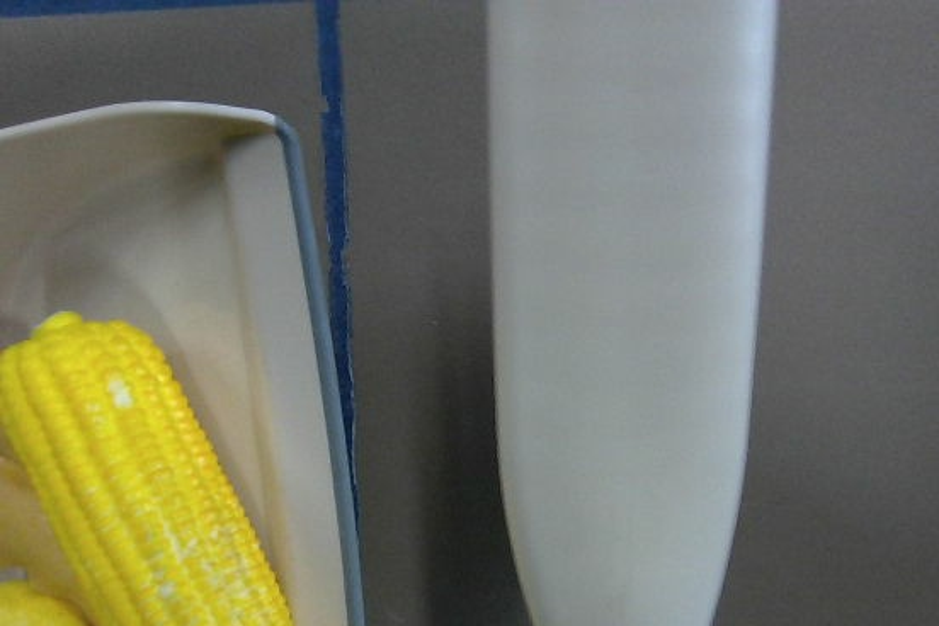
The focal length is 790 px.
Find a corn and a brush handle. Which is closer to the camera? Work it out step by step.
Corn: pixel (153, 528), depth ~ 23.0 cm
Brush handle: pixel (633, 102), depth ~ 10.9 cm
Comparison: 10.9 < 23.0
Answer: brush handle
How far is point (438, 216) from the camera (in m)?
0.325
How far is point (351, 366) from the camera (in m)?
0.340
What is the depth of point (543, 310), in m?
0.117
